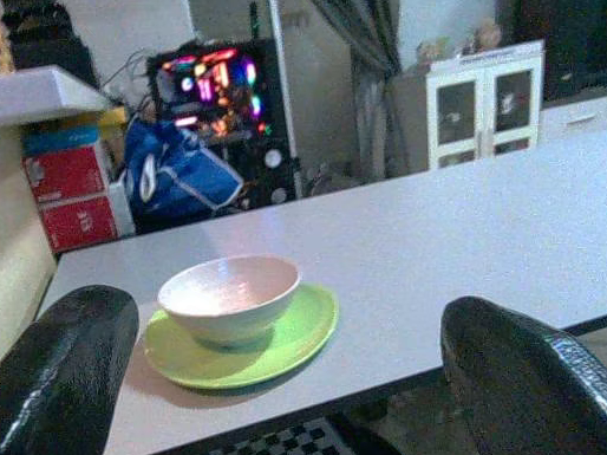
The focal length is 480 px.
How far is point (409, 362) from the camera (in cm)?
42.1
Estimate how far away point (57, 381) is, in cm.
6.7
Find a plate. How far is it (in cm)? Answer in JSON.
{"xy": [190, 363], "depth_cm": 47.2}
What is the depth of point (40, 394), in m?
0.065
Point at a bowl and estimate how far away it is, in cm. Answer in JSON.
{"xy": [227, 300], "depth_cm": 54.7}
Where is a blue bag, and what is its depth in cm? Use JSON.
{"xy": [177, 180], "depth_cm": 107.3}
